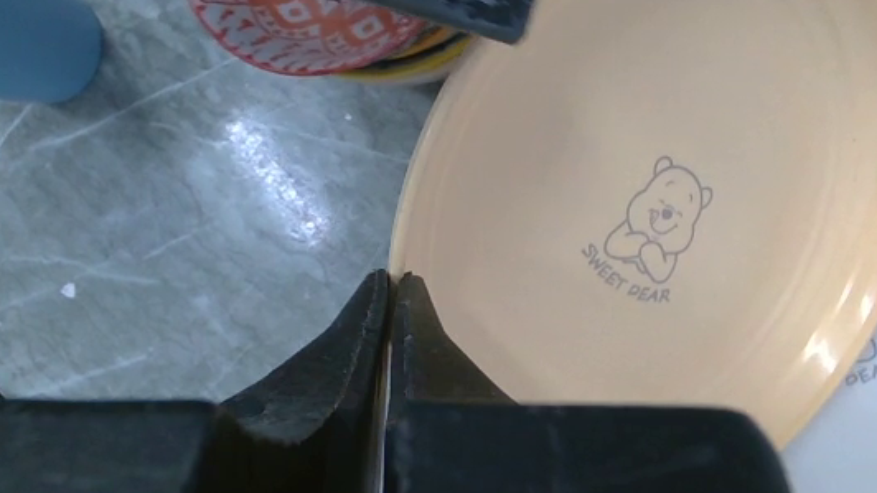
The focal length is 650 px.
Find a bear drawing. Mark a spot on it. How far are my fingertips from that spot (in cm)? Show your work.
Where the fingertips would meet: at (392, 291), depth ≈ 14.9 cm
Bear drawing: at (658, 226), depth ≈ 19.0 cm
Forward = object depth − fingertip depth = 19.0 − 14.9 = 4.1 cm
Right of the fingertips ≈ 7.6 cm
Down from the fingertips ≈ -1.4 cm
Distance = √(forward² + right² + down²) = √(4.1² + 7.6² + (-1.4)²) = 8.7 cm
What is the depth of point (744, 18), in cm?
17.8
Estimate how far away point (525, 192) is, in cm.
16.9
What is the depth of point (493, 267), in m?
0.168
